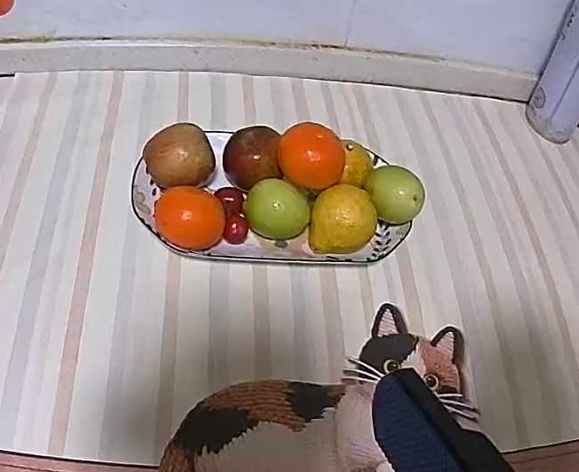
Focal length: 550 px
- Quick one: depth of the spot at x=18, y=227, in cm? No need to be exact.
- 48 centimetres
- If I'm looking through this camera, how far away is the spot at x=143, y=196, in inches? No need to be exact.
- 20 inches
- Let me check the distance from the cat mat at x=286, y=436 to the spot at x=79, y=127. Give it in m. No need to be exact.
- 0.40 metres
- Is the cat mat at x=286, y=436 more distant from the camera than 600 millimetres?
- no
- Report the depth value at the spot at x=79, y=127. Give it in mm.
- 577 millimetres
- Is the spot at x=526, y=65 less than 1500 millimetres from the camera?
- yes
